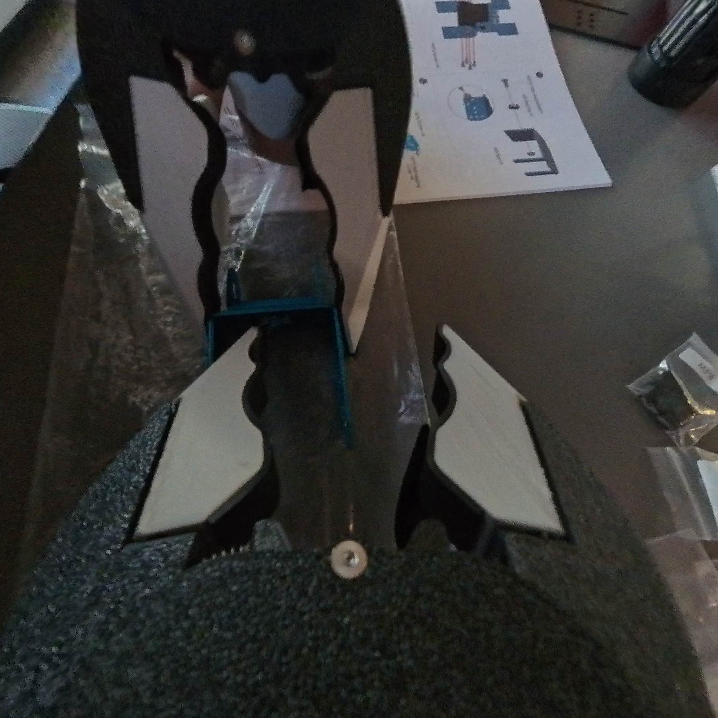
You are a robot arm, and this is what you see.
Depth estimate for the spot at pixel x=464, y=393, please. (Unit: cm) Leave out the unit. 9.3
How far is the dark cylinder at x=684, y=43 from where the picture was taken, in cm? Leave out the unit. 21.5
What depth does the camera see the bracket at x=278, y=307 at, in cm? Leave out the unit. 14.1
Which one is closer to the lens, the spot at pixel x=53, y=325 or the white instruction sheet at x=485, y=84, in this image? spot at pixel x=53, y=325
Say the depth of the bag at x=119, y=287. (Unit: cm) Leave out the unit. 16.2
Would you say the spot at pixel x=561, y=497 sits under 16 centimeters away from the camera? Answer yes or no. yes
